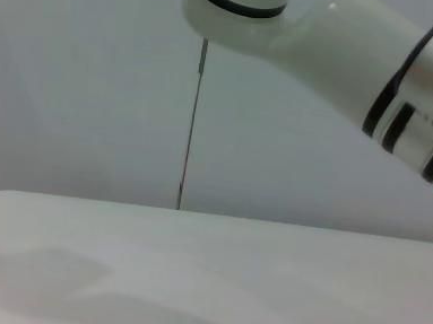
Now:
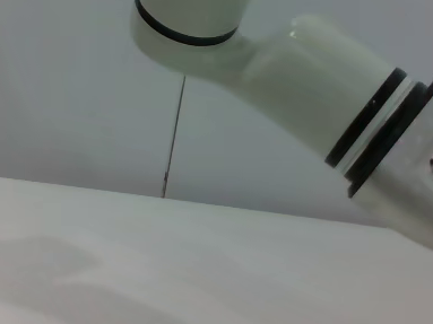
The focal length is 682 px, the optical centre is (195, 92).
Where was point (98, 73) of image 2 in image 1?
[113, 85]
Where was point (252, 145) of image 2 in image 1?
[267, 155]
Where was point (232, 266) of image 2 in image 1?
[248, 278]
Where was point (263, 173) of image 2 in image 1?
[279, 183]
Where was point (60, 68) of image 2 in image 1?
[75, 80]
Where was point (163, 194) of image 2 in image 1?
[178, 206]
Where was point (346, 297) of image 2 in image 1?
[364, 308]
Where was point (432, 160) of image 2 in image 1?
moved
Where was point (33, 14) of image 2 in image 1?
[47, 27]
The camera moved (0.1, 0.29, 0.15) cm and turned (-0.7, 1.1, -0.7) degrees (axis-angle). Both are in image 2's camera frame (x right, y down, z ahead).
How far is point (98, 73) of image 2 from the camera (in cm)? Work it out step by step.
Match in image 1: (113, 85)
Lens distortion: small
With the camera's turn undone = (113, 85) rotated by (0.7, -1.1, 0.7) degrees = (100, 76)
Parallax in y = 76 - 73 = 3 px, too small to triangulate
Depth by eye: about 79.5 cm
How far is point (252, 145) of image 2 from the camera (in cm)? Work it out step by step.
Match in image 1: (267, 155)
Lens distortion: small
With the camera's turn undone = (267, 155) rotated by (0.7, -1.1, 0.7) degrees = (253, 147)
Parallax in y = 147 - 145 = 2 px, too small to triangulate
Depth by eye: about 82.7 cm
